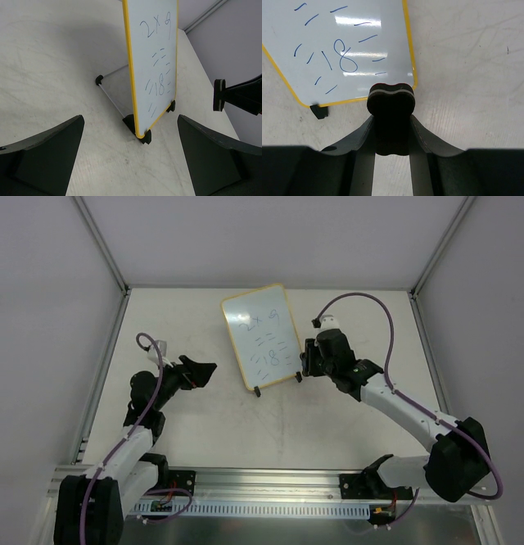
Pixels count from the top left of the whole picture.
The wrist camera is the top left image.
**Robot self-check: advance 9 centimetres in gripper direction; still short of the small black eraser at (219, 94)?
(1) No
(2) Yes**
(2) Yes

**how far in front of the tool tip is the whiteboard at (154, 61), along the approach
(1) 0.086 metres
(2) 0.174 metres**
(2) 0.174 metres

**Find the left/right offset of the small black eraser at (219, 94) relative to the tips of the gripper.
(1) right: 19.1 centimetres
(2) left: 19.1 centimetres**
(1) right: 19.1 centimetres

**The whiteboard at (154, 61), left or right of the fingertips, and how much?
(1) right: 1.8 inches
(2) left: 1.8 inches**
(1) right: 1.8 inches

